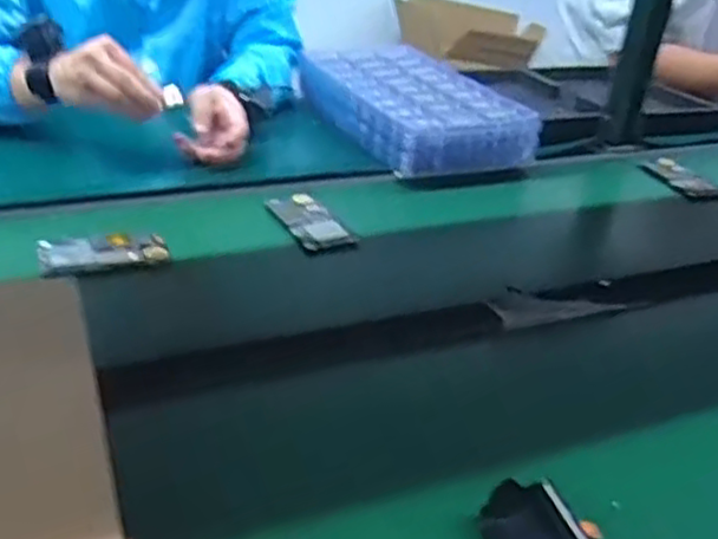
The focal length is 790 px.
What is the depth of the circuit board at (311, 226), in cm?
90.4
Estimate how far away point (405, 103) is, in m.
1.156
